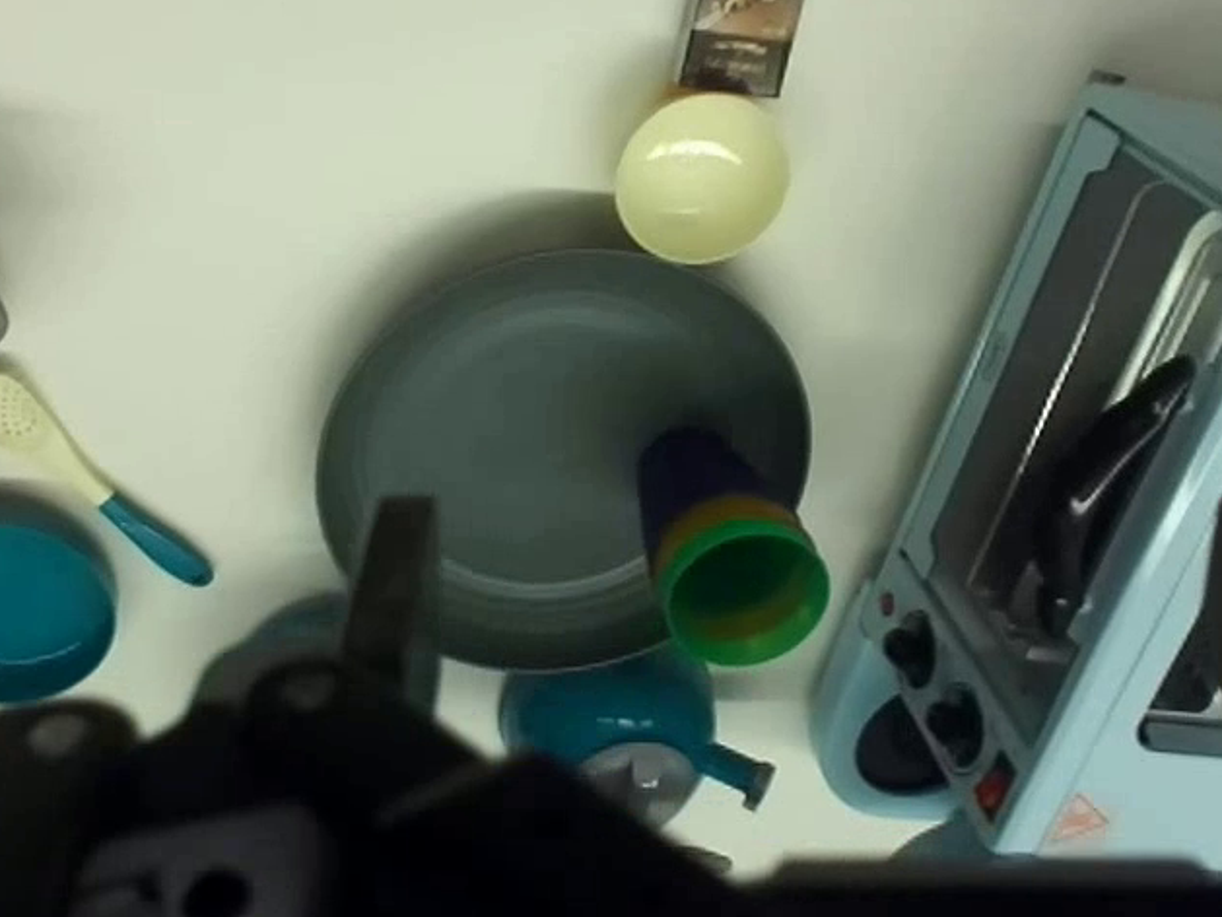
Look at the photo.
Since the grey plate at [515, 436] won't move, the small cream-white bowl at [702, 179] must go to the left in the image to meet it.
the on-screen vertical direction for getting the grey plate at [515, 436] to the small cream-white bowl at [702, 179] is up
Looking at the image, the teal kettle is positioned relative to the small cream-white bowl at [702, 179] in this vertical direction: down.
